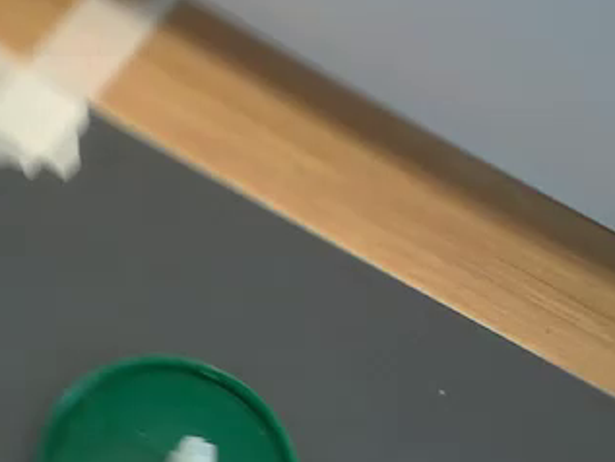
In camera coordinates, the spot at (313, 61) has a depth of 18.9 in.
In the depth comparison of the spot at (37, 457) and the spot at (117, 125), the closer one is the spot at (37, 457).
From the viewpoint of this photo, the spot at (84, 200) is 16.6 in away.
